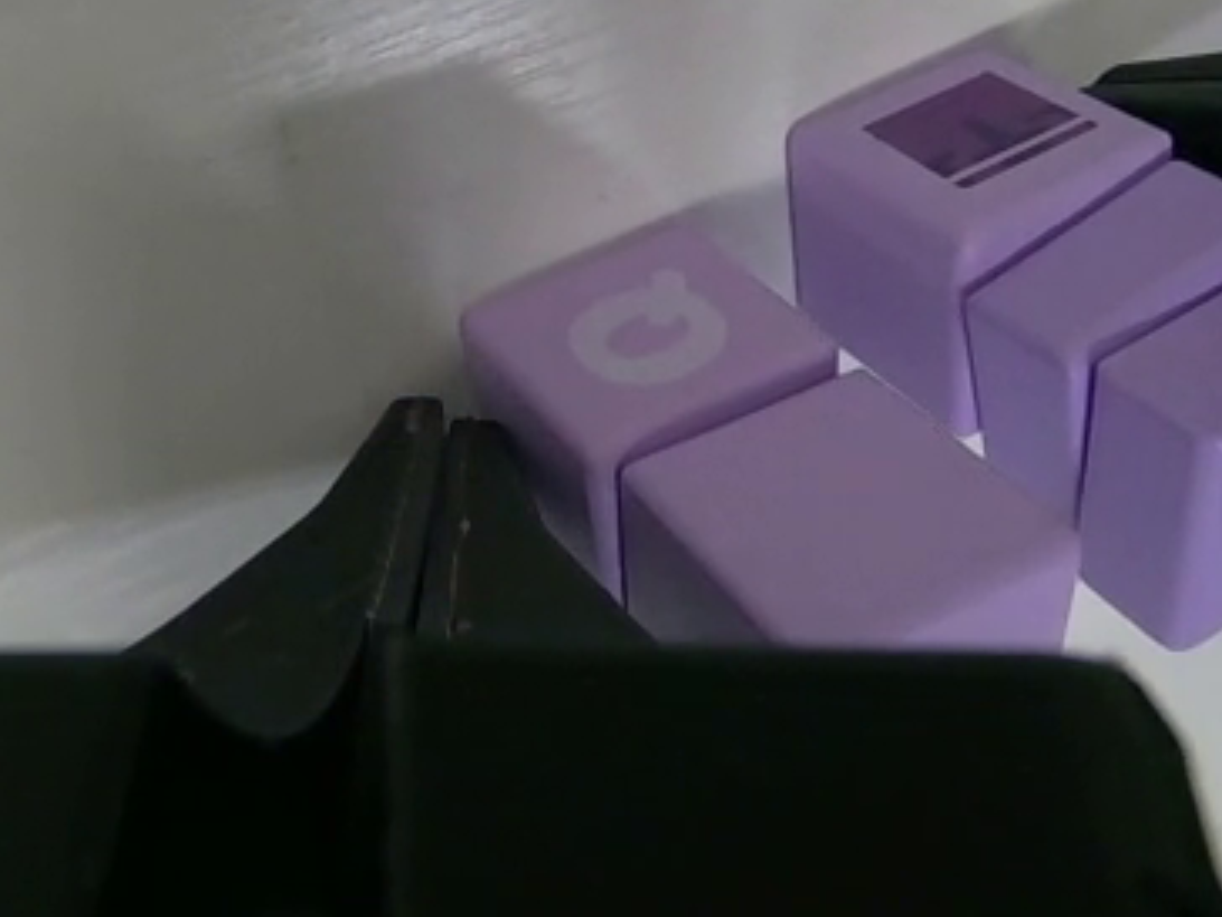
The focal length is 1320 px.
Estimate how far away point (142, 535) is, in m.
0.142
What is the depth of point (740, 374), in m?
0.131
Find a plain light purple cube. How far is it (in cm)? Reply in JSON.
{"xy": [1180, 236], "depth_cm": 13.2}
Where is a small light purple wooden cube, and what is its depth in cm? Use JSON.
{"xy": [827, 522], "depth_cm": 11.7}
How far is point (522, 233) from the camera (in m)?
0.146
